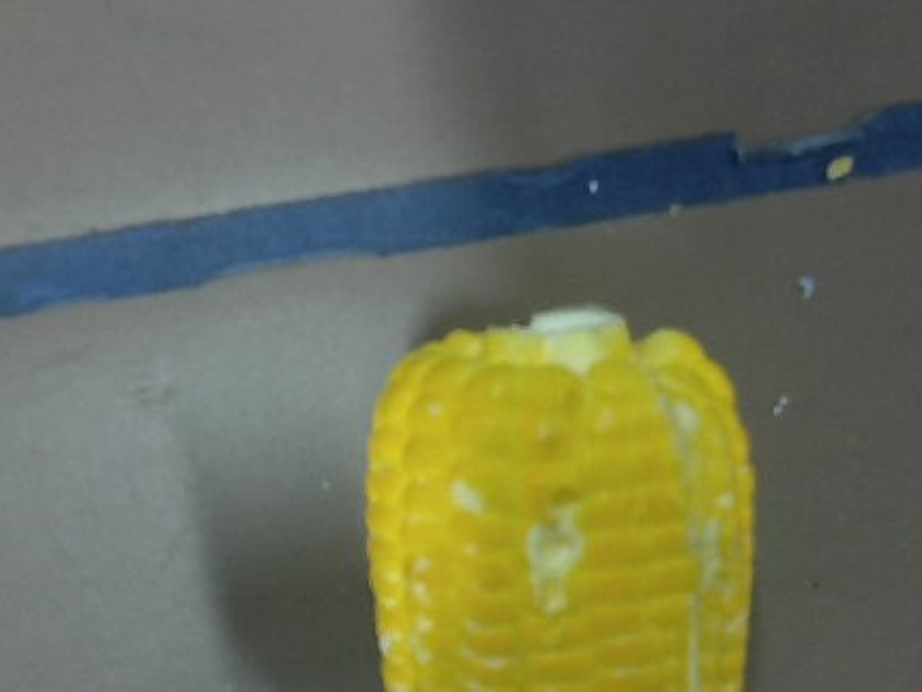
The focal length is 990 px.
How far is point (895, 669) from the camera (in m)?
0.177
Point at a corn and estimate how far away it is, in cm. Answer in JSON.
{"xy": [560, 480], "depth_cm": 11.4}
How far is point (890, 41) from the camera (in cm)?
15.2
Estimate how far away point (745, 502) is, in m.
0.125
